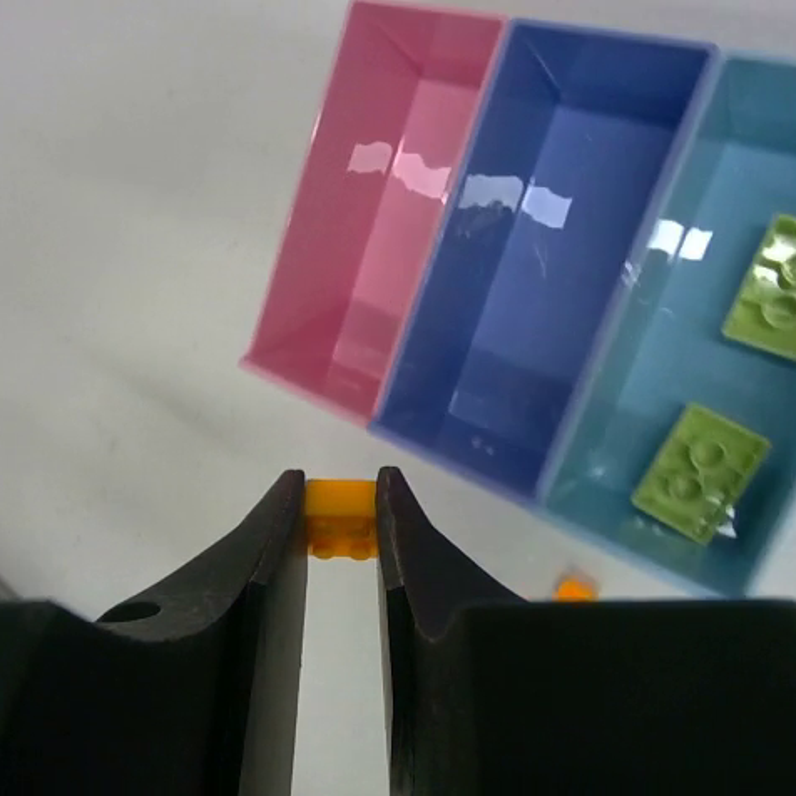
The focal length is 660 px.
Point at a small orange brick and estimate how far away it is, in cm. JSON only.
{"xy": [340, 509], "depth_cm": 13.1}
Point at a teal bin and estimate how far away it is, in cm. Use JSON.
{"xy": [766, 144], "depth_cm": 25.8}
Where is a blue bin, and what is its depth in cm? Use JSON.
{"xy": [549, 244], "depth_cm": 30.4}
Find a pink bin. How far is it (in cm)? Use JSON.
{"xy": [382, 211], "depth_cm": 34.7}
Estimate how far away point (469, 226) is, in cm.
27.3
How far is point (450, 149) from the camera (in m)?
0.33
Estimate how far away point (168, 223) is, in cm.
42.9
